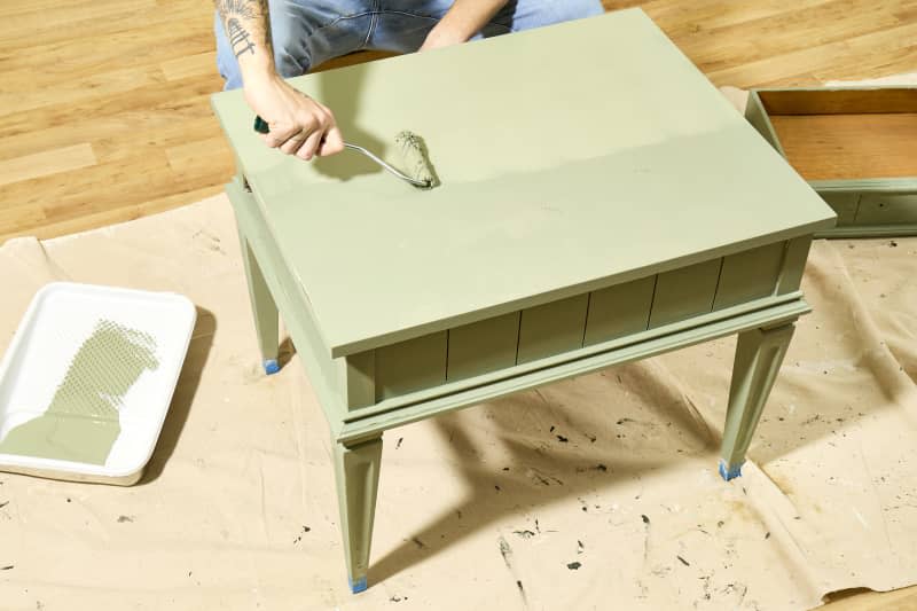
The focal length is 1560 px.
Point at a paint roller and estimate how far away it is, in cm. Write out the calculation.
Position in the image: (406, 149)
Edge pixels: (255, 119), (436, 174)
Size in the image = sqrt((436 - 255)**2 + (174 - 119)**2) = 189 px
Real size ~ 22.4 cm
Depth = focal length * real size / size in the image = 1560 * 22.4 / 189 = 184.9 cm
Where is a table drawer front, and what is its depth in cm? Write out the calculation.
Position in the image: (577, 323)
Edge pixels: (350, 385), (804, 258)
Size in the image = sqrt((804 - 350)**2 + (385 - 258)**2) = 471 px
Real size ~ 54.6 cm
Depth = focal length * real size / size in the image = 1560 * 54.6 / 471 = 180.8 cm
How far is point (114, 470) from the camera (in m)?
2.124
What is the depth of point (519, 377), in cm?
182.0
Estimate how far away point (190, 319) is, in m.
2.347
